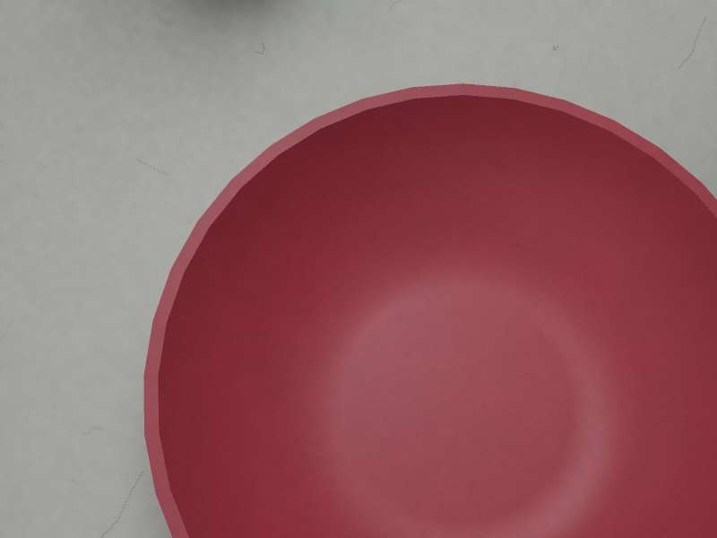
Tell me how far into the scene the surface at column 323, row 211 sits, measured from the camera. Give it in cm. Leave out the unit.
21.2

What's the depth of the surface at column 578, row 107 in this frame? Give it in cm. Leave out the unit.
20.1

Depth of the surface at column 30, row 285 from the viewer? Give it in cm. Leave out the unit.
22.4

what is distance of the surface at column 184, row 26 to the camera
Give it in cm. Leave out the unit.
24.8

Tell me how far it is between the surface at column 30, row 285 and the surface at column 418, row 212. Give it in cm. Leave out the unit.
10.3

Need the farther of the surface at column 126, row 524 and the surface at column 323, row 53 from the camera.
surface at column 323, row 53

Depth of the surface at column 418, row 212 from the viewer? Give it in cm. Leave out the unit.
22.0

